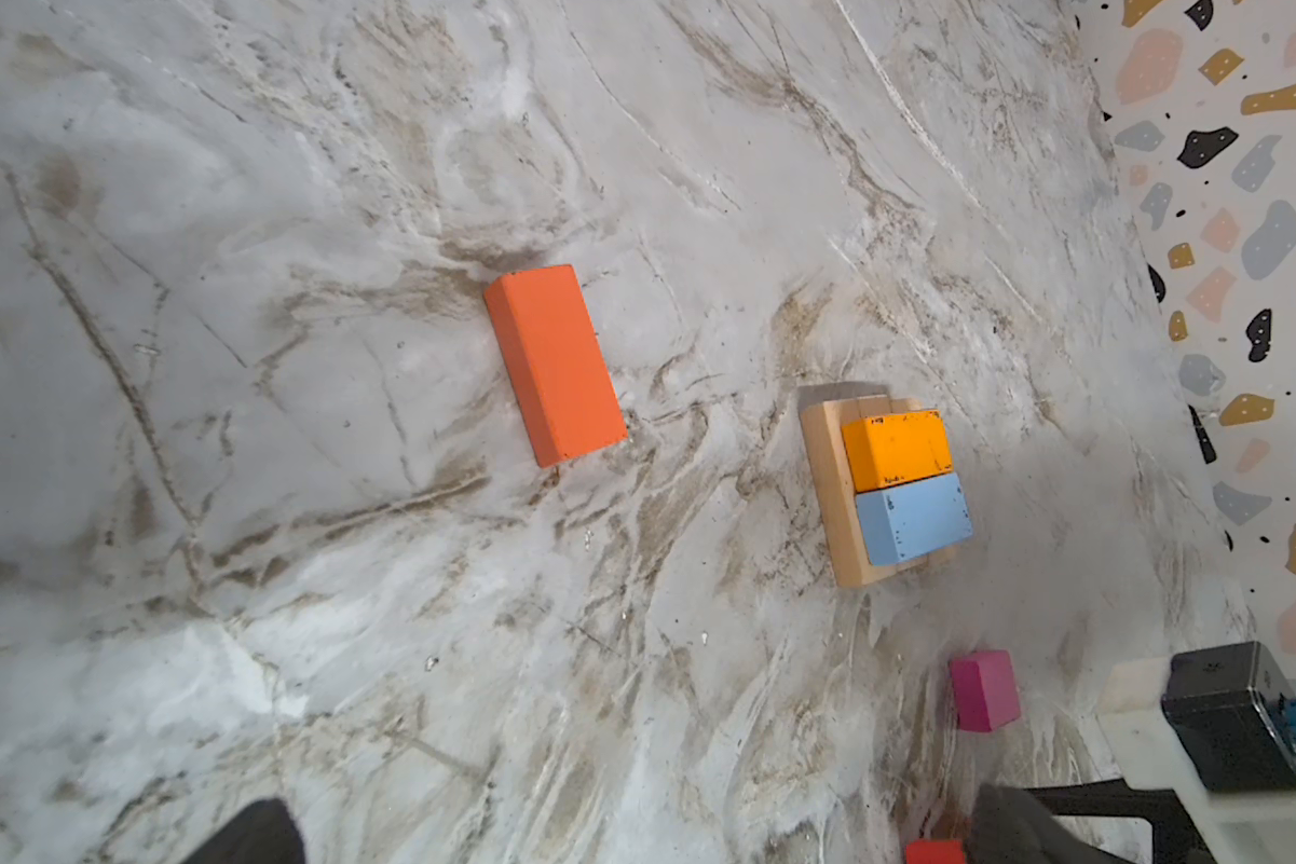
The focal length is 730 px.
Which way would a fan aimed from the orange-red long block @ [556, 362] at the orange block @ [896, 446] push the air, left or right as seen by the camera? right
To slide the orange-red long block @ [556, 362] toward the blue block @ [912, 519], which way should I push it, left or right, from the camera's view? right
Moving sideways, through which edge could the blue block @ [912, 519] leave the frame after the shorter trip: left or right? right
